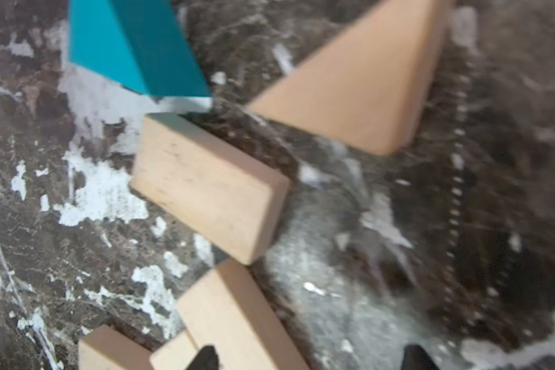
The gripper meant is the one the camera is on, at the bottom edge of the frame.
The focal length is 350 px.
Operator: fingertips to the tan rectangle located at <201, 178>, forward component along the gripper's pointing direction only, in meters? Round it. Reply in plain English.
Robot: Along the gripper's pointing direction, the tan rectangle located at <201, 178> lies ahead of the fingertips by 0.05 m.
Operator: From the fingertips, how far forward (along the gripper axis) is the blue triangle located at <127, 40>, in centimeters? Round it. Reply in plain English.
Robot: For the fingertips to be even with the blue triangle located at <127, 40>, the arm must advance 5 cm.
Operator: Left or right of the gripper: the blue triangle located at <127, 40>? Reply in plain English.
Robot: Horizontally, the blue triangle located at <127, 40> is offset from the gripper to the left.
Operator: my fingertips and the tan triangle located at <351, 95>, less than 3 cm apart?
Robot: No
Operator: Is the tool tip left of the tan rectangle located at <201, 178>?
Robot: No
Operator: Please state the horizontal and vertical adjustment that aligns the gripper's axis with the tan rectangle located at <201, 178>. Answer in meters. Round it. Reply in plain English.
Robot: The sideways and vertical offset from the gripper's axis to the tan rectangle located at <201, 178> is 0.04 m to the left and 0.03 m up.
